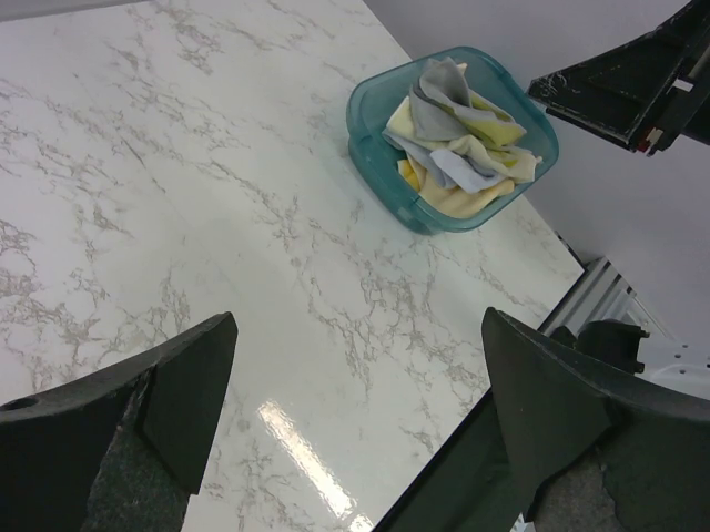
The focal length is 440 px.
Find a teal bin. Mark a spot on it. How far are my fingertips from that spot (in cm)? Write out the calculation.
Where the fingertips would meet: at (356, 322), depth ≈ 14.9 cm
Teal bin: at (375, 99), depth ≈ 59.7 cm
Forward = object depth - fingertip depth = 59.7 - 14.9 = 44.8 cm
Right of the fingertips ≈ 2.1 cm
Down from the fingertips ≈ -25.1 cm
Total distance = sqrt(forward^2 + right^2 + down^2) = sqrt(44.8^2 + 2.1^2 + (-25.1)^2) = 51.4 cm
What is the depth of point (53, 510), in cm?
6.6
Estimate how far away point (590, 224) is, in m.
0.78
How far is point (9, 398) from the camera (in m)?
0.37
